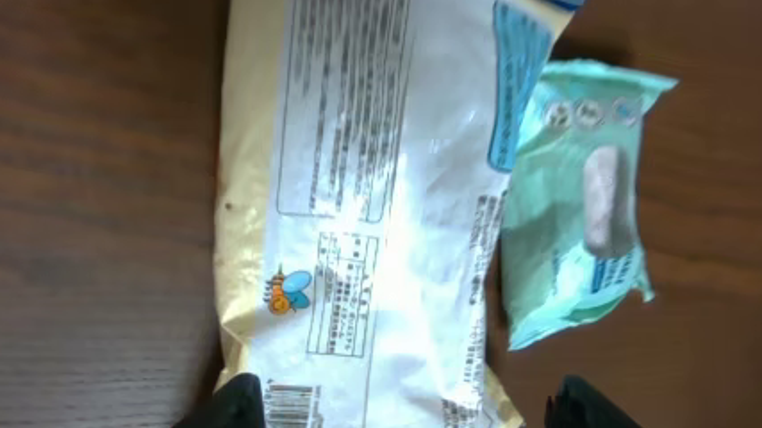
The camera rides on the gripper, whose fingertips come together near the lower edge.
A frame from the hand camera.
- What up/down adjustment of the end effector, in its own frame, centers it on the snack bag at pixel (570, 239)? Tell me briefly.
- Move 0.042 m down.
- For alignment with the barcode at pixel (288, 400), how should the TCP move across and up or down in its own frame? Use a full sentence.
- It's 0.035 m left and 0.063 m down in the gripper's frame.
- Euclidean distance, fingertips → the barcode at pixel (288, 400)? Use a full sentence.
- The separation between the fingertips and the barcode at pixel (288, 400) measures 0.097 m.
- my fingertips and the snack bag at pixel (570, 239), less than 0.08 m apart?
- nope
